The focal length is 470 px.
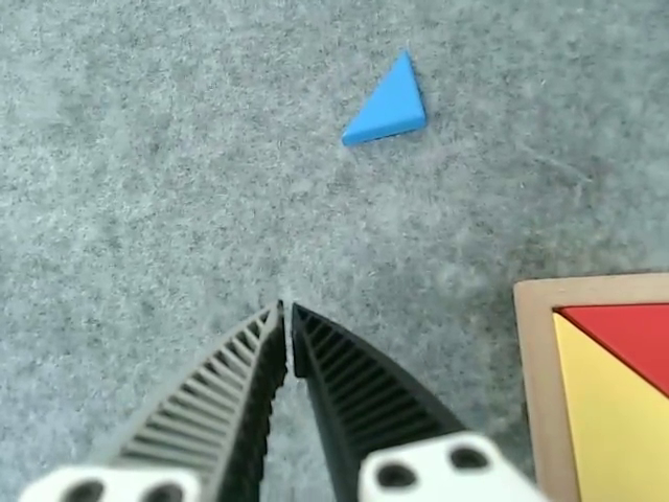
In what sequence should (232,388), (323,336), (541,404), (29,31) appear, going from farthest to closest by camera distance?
(29,31) → (541,404) → (323,336) → (232,388)

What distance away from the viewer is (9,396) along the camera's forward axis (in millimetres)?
191

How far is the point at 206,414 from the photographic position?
0.09m

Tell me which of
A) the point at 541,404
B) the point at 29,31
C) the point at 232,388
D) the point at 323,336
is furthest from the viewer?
the point at 29,31

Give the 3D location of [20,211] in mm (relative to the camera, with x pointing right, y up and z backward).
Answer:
(-145, 20, -219)

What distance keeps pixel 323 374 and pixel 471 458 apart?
36 mm

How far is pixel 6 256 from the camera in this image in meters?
0.21

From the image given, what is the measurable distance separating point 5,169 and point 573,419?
0.26m

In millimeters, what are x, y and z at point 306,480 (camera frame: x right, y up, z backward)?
(-9, -76, -161)

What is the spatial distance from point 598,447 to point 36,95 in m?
0.29

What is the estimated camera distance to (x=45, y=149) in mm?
228

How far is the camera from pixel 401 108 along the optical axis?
0.19 metres

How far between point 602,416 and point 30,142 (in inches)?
10.56

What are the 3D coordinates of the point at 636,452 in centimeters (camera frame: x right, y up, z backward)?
(9.2, -6.0, -14.3)

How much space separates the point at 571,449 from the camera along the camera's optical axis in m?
0.15

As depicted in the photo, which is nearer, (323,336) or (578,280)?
(323,336)

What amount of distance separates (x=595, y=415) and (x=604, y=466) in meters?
0.01

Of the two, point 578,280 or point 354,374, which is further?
point 578,280

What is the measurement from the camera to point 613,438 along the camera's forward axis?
0.14m

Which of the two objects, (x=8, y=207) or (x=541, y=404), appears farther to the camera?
(x=8, y=207)

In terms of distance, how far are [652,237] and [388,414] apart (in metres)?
0.13

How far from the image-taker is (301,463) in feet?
0.53

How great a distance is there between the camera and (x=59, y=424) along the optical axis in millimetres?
186
